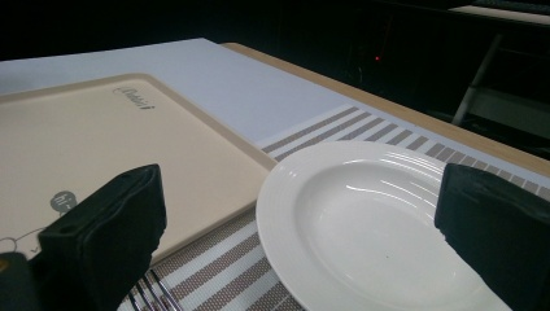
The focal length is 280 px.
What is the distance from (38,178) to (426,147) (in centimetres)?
44.4

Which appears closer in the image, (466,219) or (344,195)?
(466,219)

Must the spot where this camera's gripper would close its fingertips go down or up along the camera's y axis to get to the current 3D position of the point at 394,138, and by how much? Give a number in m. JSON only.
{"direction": "up", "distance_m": 0.030}

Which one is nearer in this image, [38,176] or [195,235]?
[195,235]

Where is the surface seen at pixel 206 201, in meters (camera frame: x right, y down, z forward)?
(-0.063, 0.043, 0.264)

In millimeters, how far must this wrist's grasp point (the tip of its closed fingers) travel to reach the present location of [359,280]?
133

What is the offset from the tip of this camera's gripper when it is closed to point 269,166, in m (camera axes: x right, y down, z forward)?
(-0.015, 0.006, 0.192)

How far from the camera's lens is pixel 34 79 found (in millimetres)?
469

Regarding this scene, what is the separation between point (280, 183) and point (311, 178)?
34 millimetres

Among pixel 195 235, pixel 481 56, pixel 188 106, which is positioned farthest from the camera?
pixel 481 56

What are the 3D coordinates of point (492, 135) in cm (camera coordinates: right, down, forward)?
(115.9, -10.6, 148.9)

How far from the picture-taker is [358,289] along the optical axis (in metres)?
0.192

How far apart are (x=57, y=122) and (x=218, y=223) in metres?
0.282

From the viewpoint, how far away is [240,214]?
0.840ft

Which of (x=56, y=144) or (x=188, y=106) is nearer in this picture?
(x=56, y=144)

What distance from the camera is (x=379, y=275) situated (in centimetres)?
20.6

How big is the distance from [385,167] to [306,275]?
0.154 m

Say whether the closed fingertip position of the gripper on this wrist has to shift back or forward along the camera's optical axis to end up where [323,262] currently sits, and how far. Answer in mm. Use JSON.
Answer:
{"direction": "forward", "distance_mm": 92}

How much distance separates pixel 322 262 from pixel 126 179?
16.4cm

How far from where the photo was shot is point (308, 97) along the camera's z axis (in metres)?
0.482

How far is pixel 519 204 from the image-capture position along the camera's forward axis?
2.52 inches

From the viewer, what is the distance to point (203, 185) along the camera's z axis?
0.917 ft

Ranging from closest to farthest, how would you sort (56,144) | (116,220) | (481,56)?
(116,220) < (56,144) < (481,56)

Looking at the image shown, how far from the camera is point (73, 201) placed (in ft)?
0.823

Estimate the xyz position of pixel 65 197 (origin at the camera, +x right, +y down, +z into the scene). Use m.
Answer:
(-0.190, 0.039, 0.254)

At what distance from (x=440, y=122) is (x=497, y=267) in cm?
46.8

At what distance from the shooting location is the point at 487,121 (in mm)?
1487
